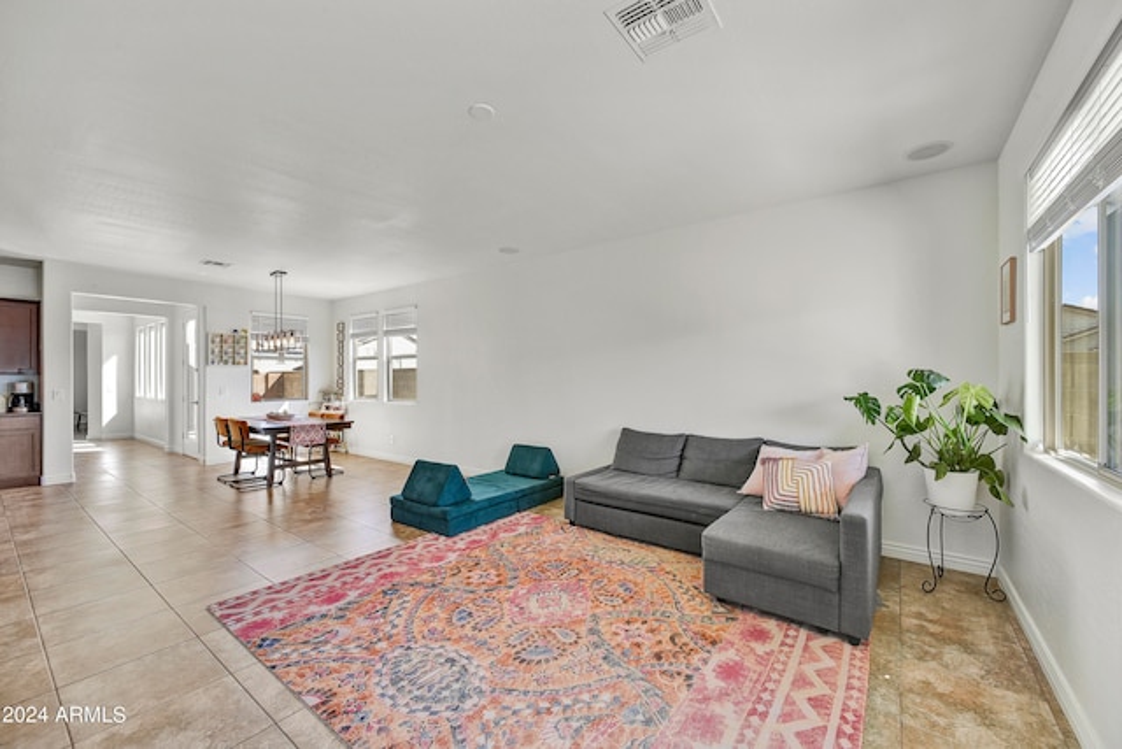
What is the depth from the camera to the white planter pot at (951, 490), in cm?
285.4
